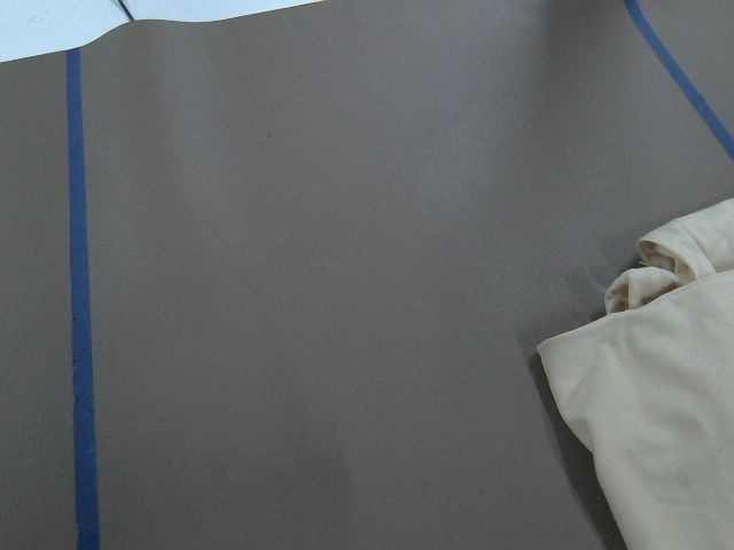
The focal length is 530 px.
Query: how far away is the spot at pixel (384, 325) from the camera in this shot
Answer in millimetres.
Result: 282 mm
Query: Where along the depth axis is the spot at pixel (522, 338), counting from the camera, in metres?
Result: 0.278 m
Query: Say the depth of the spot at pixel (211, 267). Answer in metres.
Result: 0.299 m
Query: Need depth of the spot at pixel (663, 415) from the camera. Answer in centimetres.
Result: 25.9 cm
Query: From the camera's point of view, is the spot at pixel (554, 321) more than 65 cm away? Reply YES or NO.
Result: NO
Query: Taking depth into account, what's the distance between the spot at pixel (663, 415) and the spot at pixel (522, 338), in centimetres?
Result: 7.5 cm
